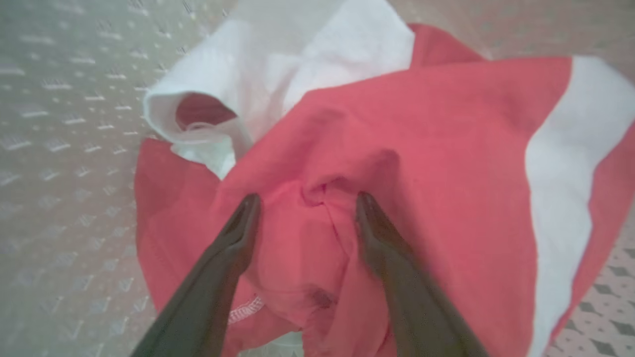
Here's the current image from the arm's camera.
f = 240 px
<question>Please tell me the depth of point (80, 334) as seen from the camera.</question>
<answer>I'd say 18.0 centimetres.</answer>
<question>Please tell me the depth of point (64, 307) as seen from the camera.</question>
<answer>I'd say 17.6 centimetres.</answer>
